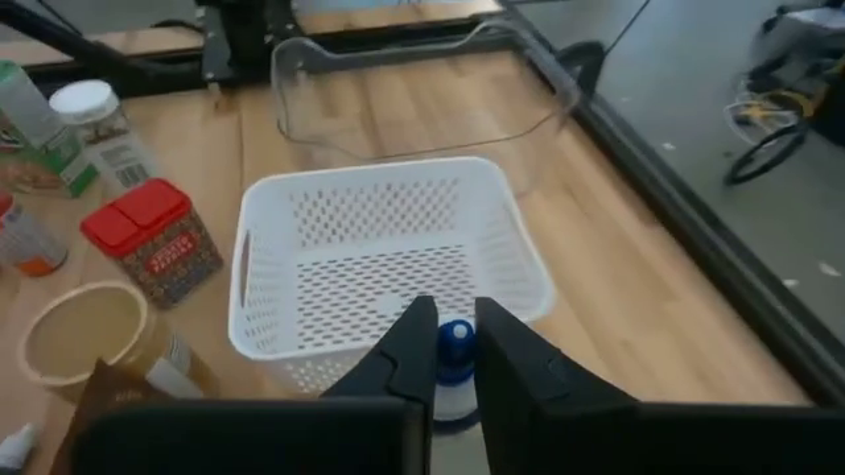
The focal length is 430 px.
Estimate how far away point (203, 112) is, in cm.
51.1
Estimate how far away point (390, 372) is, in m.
0.066
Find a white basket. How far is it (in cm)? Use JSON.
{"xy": [383, 264], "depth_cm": 37.5}
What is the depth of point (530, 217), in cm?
42.0
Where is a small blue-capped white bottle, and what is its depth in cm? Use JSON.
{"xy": [454, 363], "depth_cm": 10.2}
